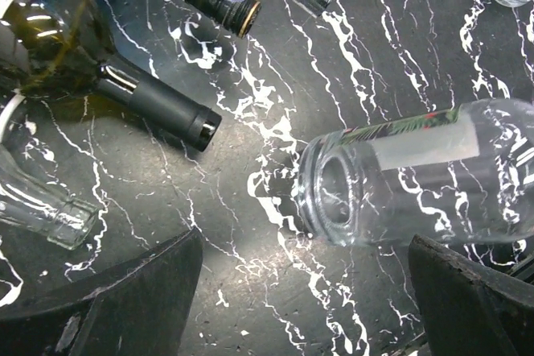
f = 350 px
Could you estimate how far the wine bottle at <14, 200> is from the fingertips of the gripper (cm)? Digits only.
17.4

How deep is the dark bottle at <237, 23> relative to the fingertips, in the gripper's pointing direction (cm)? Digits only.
16.1

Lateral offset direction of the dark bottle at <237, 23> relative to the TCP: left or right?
left

